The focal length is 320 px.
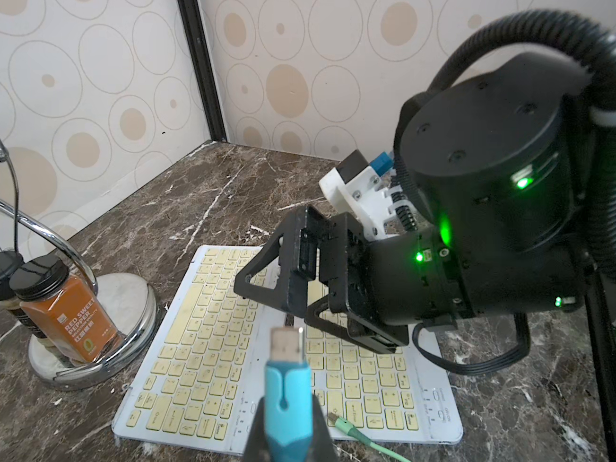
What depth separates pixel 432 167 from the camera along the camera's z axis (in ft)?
0.415

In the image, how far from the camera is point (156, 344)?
350mm

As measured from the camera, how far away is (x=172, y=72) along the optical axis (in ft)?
2.212

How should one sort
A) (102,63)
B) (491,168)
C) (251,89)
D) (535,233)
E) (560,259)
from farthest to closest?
1. (251,89)
2. (102,63)
3. (560,259)
4. (535,233)
5. (491,168)

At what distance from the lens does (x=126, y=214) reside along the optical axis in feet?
1.808

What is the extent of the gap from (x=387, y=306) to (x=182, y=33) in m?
0.725

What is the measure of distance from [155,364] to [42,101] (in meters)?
0.442

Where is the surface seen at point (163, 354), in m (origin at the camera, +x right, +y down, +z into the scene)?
(-0.160, 0.127, 0.339)

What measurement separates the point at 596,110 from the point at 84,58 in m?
0.669

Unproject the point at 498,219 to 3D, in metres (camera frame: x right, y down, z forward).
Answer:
(0.073, -0.004, 0.129)

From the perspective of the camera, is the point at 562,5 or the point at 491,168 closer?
the point at 491,168

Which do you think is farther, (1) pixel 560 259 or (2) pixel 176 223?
(2) pixel 176 223

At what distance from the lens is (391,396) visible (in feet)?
0.979

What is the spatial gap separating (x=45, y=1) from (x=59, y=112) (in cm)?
14.9

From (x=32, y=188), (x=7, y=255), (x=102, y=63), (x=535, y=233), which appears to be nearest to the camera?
(x=535, y=233)

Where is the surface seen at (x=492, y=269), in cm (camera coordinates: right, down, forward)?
(9.4, 1.9, 17.1)

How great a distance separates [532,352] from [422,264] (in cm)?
22.5

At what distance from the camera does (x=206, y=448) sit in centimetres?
27.2

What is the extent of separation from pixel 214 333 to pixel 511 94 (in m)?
0.333

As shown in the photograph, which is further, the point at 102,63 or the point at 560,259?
the point at 102,63

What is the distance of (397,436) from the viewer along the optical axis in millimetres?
275

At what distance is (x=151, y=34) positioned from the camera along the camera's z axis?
0.612m

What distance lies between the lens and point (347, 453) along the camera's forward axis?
0.270 m
